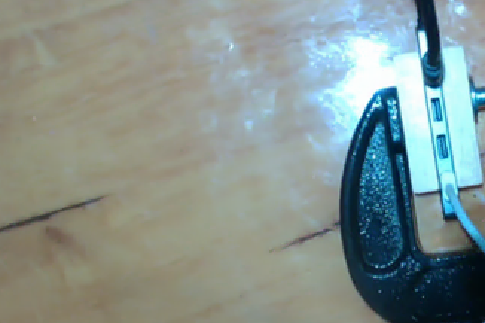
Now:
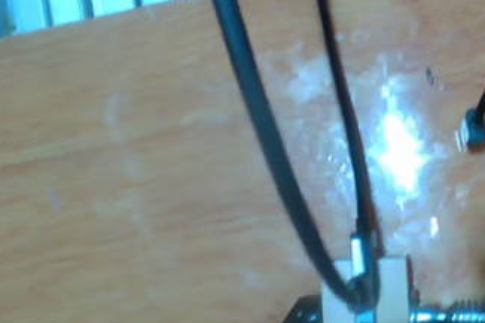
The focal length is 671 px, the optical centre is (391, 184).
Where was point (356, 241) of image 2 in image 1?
[421, 33]
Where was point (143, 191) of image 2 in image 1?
[229, 19]
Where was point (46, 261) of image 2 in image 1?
[153, 86]
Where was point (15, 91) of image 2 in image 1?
out of view
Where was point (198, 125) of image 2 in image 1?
out of view
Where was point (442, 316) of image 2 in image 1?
out of view
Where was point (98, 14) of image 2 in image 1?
out of view
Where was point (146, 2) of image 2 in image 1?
out of view
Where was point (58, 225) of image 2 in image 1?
[159, 55]
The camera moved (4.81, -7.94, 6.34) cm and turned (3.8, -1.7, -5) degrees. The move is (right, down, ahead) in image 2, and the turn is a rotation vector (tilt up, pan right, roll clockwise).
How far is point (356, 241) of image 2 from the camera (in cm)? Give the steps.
Match in image 1: (421, 33)
Lens distortion: small
With the camera's turn undone = (421, 33) rotated by (-3.8, 1.7, 5) degrees = (451, 83)
Disparity in y = 83 - 241 = -158 px
Pixels from centre = 83 - 184 = -101 px
Depth = (focal length * move down - pixels from centre * move ahead) / disparity = (671 * (-7.94) - (-101) * 6.34) / (-158) = (-5327.74 - (-640.34)) / (-158) = -4687.4 / (-158) = 29.7 cm
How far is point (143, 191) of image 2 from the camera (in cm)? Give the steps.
Match in image 1: (229, 19)
Lens distortion: small
With the camera's turn undone = (229, 19) rotated by (-3.8, 1.7, 5) degrees = (265, 54)
Disparity in y = 54 - 191 = -137 px
Pixels from centre = 54 - 184 = -130 px
Depth = (focal length * move down - pixels from centre * move ahead) / disparity = (671 * (-7.94) - (-130) * 6.34) / (-137) = (-5327.74 - (-824.2)) / (-137) = -4503.54 / (-137) = 32.9 cm
